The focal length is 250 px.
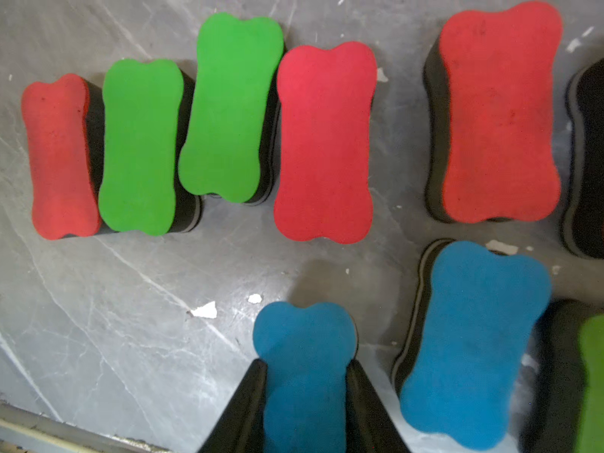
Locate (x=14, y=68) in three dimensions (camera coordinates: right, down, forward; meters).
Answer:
(-0.167, -0.085, 0.148)

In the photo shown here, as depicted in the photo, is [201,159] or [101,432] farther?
[101,432]

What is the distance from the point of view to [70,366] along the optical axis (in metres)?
0.148

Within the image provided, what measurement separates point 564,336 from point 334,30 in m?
0.150

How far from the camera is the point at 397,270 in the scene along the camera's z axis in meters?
0.116

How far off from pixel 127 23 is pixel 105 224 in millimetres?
100

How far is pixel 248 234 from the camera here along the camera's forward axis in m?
0.127

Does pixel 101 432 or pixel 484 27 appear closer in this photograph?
pixel 484 27

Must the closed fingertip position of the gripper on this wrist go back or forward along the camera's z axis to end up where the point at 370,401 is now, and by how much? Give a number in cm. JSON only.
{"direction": "back", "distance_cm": 2.3}

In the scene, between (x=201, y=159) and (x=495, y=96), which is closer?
(x=495, y=96)

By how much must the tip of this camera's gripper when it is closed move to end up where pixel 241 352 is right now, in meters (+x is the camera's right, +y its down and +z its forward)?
(-0.031, 0.009, 0.035)

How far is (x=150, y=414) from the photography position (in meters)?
0.140

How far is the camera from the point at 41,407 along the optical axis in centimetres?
15.2

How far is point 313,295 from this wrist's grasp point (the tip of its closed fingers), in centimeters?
3.5

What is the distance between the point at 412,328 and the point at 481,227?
0.164ft

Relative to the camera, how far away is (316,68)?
0.328 feet

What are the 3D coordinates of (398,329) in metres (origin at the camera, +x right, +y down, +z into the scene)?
(0.044, 0.044, 0.116)

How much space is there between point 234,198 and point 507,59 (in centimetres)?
11.1

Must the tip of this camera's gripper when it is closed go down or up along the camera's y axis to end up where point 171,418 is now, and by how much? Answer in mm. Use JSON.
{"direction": "down", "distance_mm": 47}

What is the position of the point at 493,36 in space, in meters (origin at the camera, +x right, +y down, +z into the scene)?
(0.068, -0.063, 0.091)

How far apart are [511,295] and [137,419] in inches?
7.55

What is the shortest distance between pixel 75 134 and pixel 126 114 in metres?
0.028

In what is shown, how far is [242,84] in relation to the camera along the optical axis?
0.353 feet

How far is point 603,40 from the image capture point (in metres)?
0.102

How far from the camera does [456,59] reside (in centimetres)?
9.3
